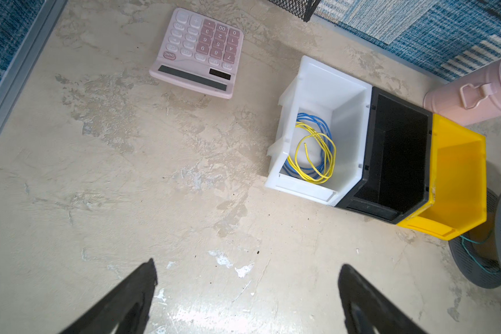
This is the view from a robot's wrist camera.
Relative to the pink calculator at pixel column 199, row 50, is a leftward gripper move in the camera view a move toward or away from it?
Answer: Toward.
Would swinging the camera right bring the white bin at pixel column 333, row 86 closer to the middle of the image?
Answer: Yes.
